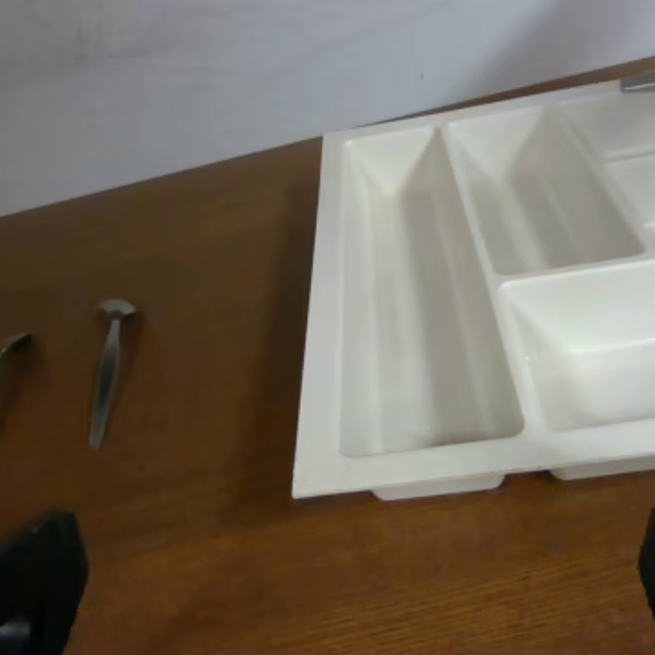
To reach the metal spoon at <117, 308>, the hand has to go left.
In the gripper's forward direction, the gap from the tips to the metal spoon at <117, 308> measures 0.304 m.
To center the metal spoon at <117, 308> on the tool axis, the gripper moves 0.175 m to the left and 0.095 m down.
